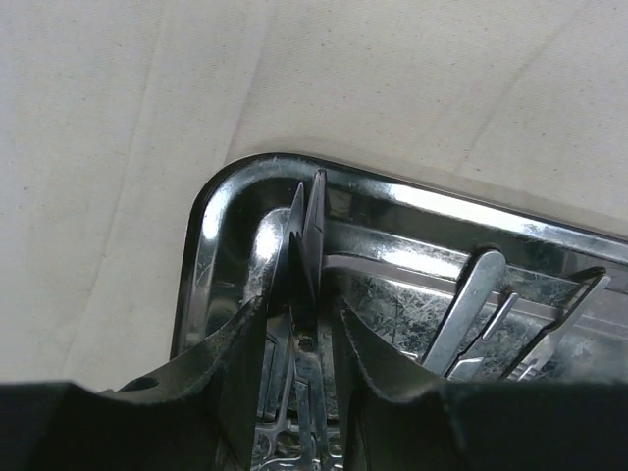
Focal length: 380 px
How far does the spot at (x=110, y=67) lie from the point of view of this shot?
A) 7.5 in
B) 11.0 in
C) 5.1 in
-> C) 5.1 in
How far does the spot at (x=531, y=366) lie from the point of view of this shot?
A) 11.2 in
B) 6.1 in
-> B) 6.1 in
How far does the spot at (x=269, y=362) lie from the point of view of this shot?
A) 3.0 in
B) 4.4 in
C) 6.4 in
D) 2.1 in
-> C) 6.4 in
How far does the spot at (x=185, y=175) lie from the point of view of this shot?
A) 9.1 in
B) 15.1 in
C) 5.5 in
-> C) 5.5 in
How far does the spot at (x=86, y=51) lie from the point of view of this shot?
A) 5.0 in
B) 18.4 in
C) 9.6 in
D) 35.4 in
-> A) 5.0 in
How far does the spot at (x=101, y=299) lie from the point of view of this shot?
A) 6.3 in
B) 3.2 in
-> A) 6.3 in
